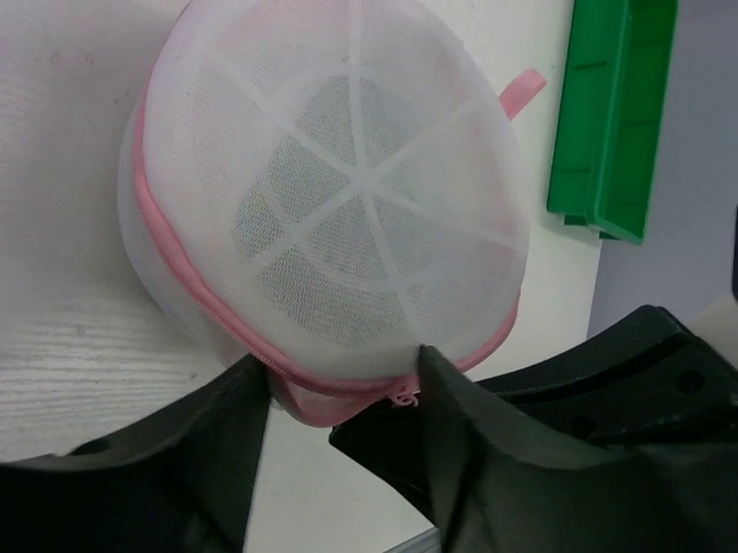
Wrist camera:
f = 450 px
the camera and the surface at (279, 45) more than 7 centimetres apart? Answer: yep
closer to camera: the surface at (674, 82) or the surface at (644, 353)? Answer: the surface at (644, 353)
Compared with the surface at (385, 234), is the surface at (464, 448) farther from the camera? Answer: nope
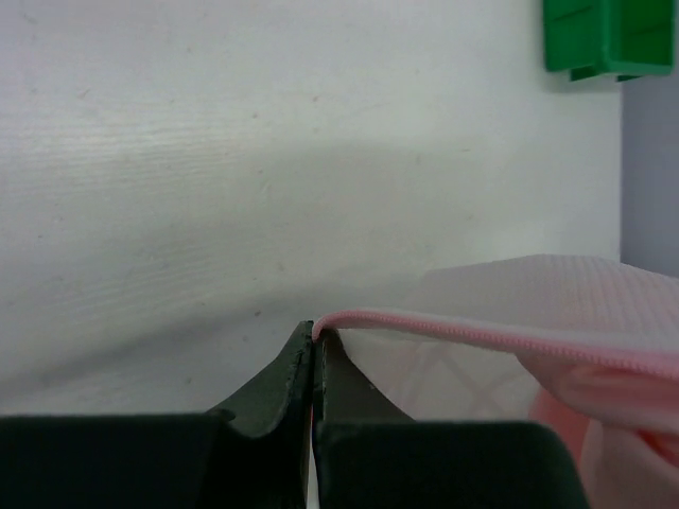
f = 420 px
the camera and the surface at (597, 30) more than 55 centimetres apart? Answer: nope
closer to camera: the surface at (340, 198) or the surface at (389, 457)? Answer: the surface at (389, 457)
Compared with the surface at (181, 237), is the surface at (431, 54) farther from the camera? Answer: yep
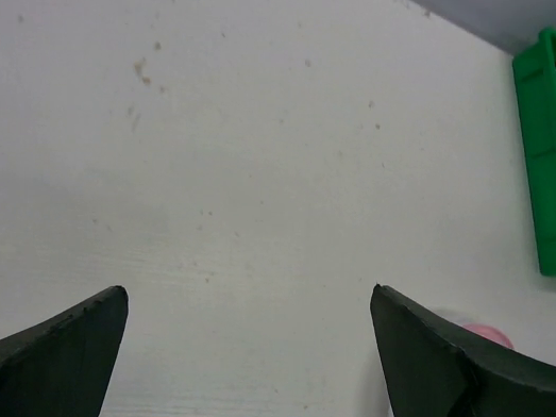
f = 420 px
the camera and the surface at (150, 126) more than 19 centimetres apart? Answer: yep
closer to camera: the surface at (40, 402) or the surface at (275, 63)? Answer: the surface at (40, 402)
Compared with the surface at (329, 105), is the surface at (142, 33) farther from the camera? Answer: nope
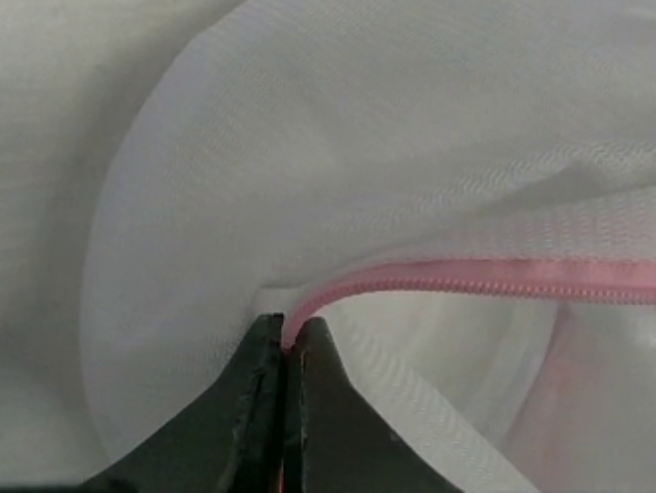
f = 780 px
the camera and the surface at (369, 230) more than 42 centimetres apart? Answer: nope
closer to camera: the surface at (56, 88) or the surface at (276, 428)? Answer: the surface at (276, 428)
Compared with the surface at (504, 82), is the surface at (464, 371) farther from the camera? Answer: yep
